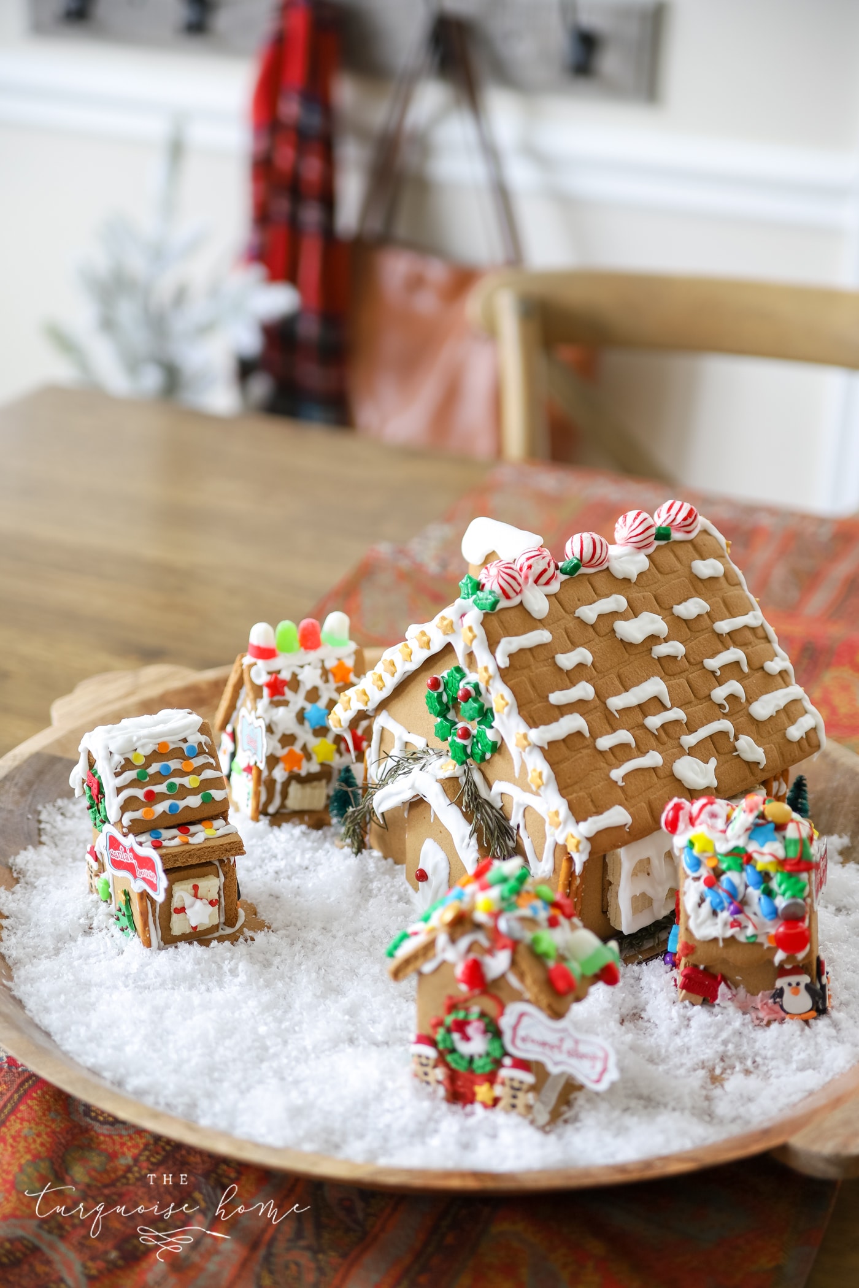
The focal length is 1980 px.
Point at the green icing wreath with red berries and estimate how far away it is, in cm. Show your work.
Location: (462, 715)
Opposite edges: (445, 671), (480, 763)
Size in the image = sqrt((480 - 445)^2 + (763 - 671)^2) = 98 px
Actual size: about 4.3 cm
Distance from the camera = focal length * actual size / size in the image = 1980 * 4.3 / 98 = 86.9 cm
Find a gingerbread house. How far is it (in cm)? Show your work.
Location: (577, 710)
Opposite edges: (372, 806), (766, 625)
Size in the image = sqrt((766 - 372)^2 + (806 - 625)^2) = 434 px
Actual size: about 19.0 cm
Distance from the camera = focal length * actual size / size in the image = 1980 * 19.0 / 434 = 86.7 cm
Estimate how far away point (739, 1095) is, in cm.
80.1
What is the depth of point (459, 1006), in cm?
77.9
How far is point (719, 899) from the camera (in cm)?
81.9
